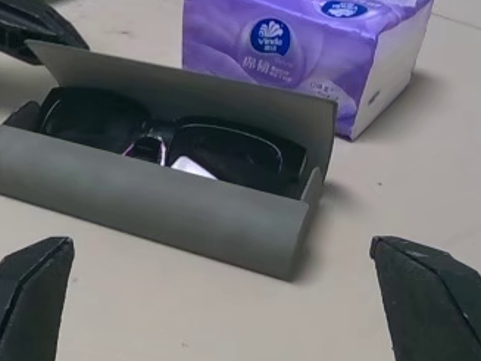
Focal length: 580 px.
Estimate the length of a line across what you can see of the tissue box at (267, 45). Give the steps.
Actual size: about 14.5 cm
Edge pixels: (184, 33), (412, 68)
Size in pixels = sqrt((412 - 184)^2 + (68 - 33)^2) = 231 px
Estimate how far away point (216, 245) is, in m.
0.245
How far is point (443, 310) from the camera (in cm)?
9.6
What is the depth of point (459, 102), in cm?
38.1
